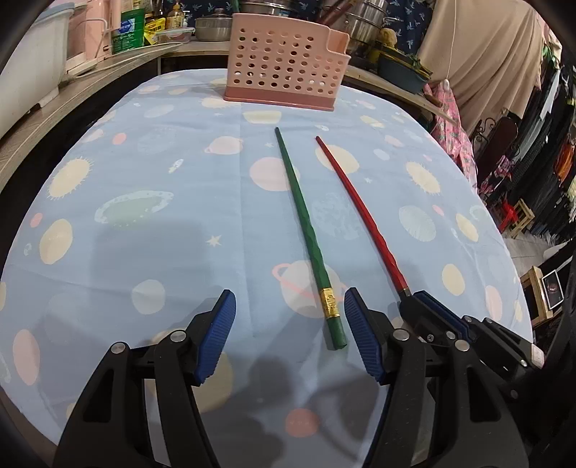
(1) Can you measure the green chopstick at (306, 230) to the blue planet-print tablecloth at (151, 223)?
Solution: 121 mm
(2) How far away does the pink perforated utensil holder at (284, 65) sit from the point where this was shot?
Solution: 258 mm
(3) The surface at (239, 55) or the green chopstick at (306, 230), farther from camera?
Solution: the surface at (239, 55)
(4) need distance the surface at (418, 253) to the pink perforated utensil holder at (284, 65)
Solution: 305 mm
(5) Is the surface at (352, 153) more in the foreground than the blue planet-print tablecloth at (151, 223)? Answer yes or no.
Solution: no
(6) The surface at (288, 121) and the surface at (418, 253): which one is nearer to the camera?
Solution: the surface at (418, 253)
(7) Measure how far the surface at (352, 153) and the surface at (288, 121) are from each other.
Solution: 96 mm
